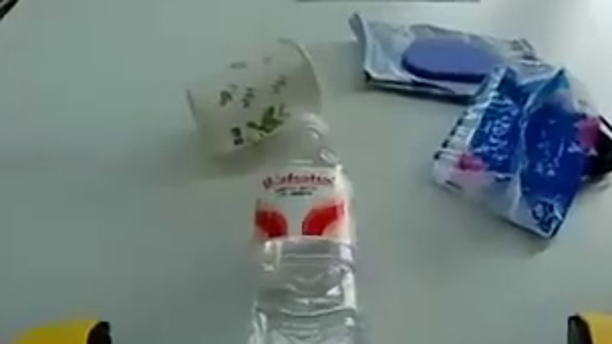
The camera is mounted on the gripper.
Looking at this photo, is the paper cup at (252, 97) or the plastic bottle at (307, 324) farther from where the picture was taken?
the paper cup

